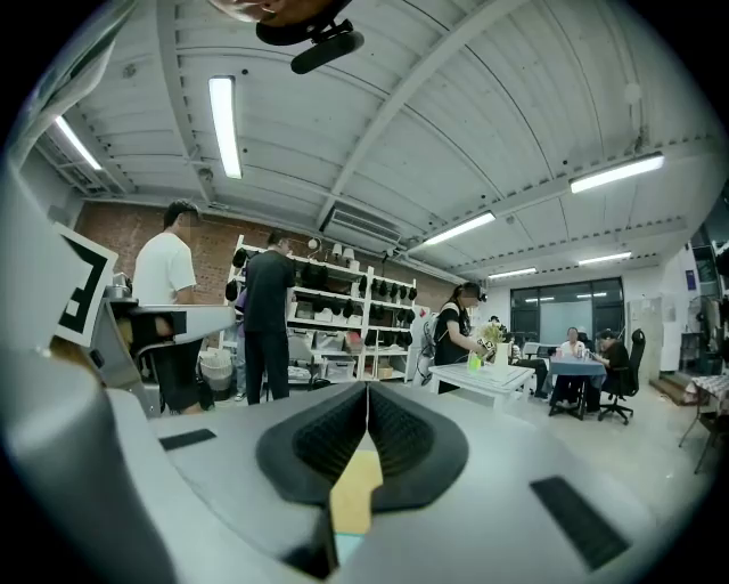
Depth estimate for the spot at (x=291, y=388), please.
Somewhere near 7.2 ft.
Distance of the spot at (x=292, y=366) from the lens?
Around 6.4 ft.
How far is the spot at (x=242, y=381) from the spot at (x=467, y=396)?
approx 7.8 ft
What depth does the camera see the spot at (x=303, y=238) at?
It's 10.1 ft away.
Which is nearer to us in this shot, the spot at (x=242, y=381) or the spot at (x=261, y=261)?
Going with the spot at (x=261, y=261).
